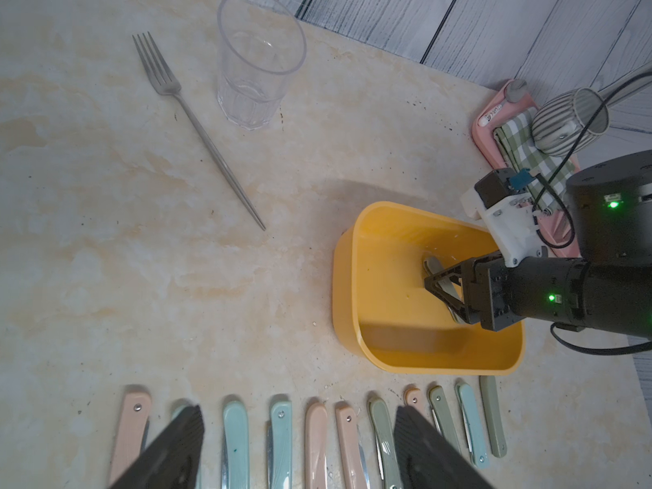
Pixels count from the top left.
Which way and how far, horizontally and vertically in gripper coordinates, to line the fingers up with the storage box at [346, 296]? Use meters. Right by 0.059 meters / down by 0.070 meters
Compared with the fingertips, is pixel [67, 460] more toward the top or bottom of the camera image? Bottom
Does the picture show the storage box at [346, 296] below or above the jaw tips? Above
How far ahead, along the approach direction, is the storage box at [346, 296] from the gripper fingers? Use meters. 0.159 meters
